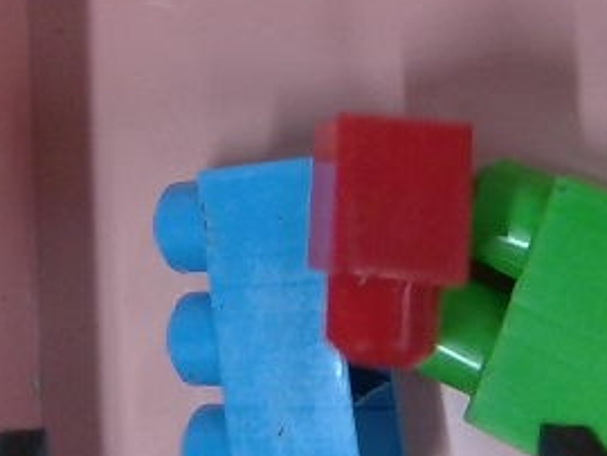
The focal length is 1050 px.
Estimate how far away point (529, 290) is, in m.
0.239
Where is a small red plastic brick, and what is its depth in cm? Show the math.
Pixel: (390, 174)
Edge pixels: (385, 367), (394, 120)
Apparent size = √((394 - 385)² + (367 - 120)²) = 247 px
Real size ≈ 5.7 cm
Depth = focal length · real size / apparent size = 1050 · 5.7 / 247 = 24.2 cm
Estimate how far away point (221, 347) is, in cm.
27.5
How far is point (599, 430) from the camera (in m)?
0.231
